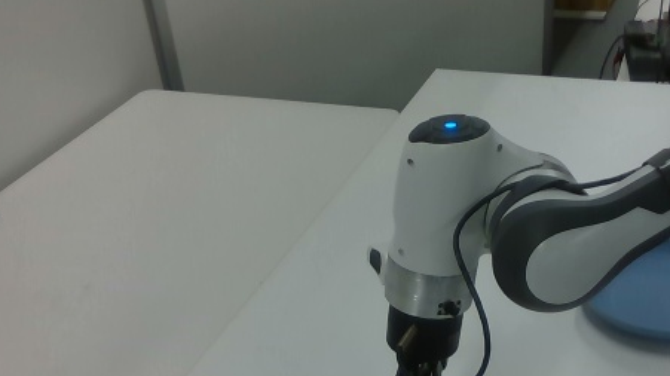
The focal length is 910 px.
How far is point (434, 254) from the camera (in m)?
0.819
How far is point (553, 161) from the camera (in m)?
0.826
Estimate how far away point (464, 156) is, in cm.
77.2
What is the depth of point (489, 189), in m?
0.808
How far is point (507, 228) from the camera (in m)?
0.756
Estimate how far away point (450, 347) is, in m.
0.888
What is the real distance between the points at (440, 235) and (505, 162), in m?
0.086
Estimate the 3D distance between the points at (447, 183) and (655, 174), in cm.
17.2
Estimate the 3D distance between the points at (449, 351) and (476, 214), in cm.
15.1
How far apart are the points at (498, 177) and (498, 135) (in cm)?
3.7
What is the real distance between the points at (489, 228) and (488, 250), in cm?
4.6
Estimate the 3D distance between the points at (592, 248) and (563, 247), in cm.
2.4
